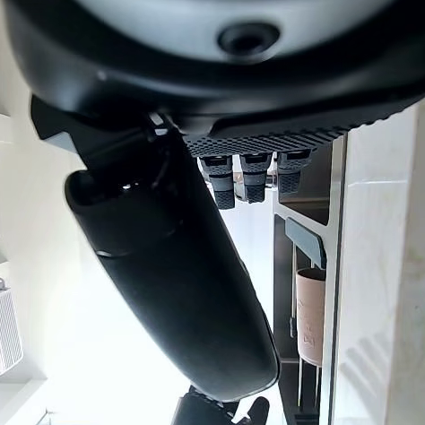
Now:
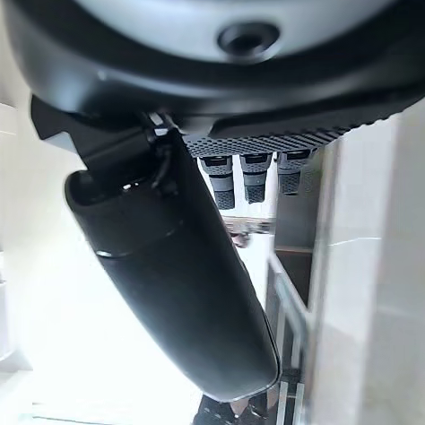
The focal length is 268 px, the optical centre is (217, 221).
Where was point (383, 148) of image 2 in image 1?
out of view
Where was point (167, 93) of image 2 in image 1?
on the gripper
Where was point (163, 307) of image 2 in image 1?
on the gripper
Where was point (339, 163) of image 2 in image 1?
hidden
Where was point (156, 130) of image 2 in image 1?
on the gripper
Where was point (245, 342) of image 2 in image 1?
on the gripper
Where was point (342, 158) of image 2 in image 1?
hidden
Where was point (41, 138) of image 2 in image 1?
on the gripper
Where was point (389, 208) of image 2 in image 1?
hidden
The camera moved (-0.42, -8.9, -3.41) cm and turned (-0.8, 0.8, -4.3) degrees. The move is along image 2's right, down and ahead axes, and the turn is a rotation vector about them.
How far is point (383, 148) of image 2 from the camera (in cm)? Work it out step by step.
Same point in image 1: out of view, so can't triangulate
Estimated depth ≈ 18.2 cm
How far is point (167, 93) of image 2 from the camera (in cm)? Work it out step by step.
Same point in image 1: it moves with the camera, so can't triangulate
Estimated depth ≈ 4.8 cm
